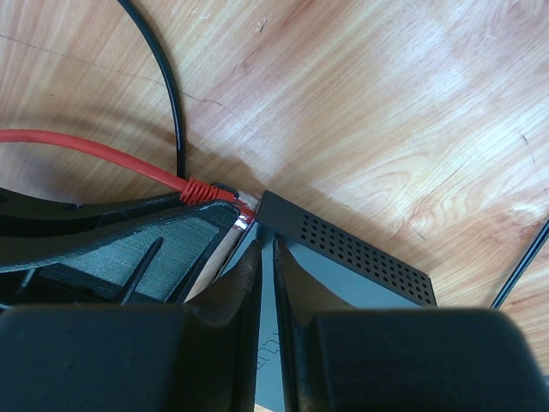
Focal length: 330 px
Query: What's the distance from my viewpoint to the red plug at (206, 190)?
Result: 0.155 m
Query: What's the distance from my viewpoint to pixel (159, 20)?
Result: 0.126 m
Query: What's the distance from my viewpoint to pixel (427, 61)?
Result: 0.118 m
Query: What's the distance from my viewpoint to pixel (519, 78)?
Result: 0.116 m
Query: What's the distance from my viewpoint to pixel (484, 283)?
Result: 0.172 m
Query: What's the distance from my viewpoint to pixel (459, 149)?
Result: 0.134 m
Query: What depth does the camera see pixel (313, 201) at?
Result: 0.162 m
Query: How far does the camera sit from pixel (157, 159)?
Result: 0.164 m
